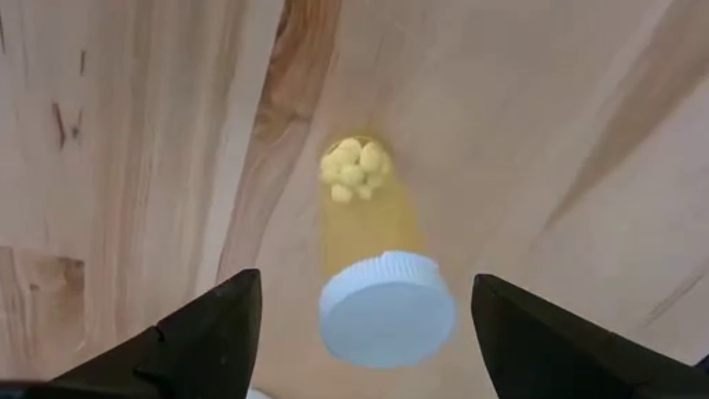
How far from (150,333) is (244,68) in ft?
0.23

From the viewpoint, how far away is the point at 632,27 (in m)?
0.12

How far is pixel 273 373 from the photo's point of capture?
7.15 inches

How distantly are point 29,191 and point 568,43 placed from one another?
0.15 m

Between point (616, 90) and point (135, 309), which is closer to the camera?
point (616, 90)

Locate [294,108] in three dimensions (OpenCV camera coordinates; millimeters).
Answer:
(-16, -24, 120)

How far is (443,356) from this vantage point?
186 millimetres

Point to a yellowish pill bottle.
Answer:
[374,265]

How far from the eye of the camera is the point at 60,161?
0.394 feet

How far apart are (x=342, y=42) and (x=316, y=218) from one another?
0.175ft

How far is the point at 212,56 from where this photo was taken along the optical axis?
110mm

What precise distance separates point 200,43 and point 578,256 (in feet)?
0.46

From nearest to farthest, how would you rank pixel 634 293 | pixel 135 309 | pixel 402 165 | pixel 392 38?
pixel 392 38 < pixel 402 165 < pixel 135 309 < pixel 634 293

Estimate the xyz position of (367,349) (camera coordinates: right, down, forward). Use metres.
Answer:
(0.002, 0.025, 0.074)

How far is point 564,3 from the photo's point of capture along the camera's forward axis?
0.11m

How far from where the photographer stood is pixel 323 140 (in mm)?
126

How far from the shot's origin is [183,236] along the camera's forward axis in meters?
0.14

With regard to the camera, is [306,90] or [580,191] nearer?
[306,90]
